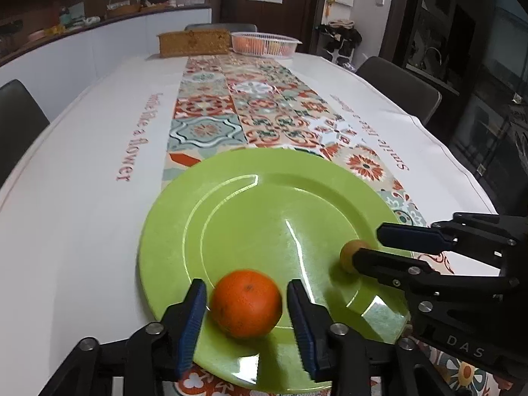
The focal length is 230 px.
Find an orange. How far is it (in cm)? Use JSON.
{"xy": [245, 303], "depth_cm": 10.5}
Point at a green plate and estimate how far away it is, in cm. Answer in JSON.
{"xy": [272, 210], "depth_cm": 20.4}
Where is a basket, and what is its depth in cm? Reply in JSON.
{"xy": [193, 42], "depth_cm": 61.9}
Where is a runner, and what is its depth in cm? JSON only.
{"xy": [211, 119], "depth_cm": 31.8}
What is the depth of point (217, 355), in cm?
11.7
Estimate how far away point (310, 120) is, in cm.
34.1
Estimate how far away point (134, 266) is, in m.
0.167
